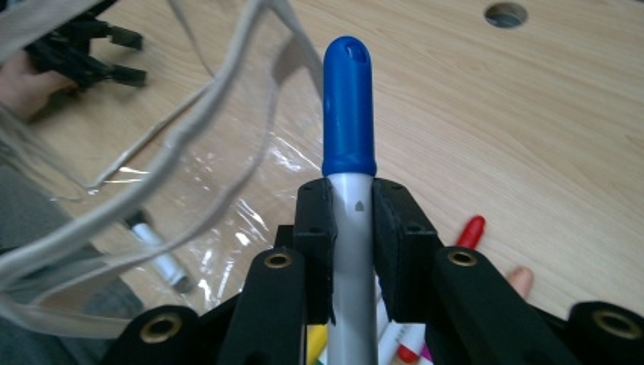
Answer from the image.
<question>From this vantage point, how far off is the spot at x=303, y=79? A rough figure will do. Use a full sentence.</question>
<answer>The spot at x=303, y=79 appears at a camera distance of 16 inches.</answer>
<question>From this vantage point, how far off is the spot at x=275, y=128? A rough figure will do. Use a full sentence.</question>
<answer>The spot at x=275, y=128 appears at a camera distance of 15 inches.</answer>
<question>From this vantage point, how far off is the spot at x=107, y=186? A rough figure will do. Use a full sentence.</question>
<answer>The spot at x=107, y=186 appears at a camera distance of 15 inches.</answer>
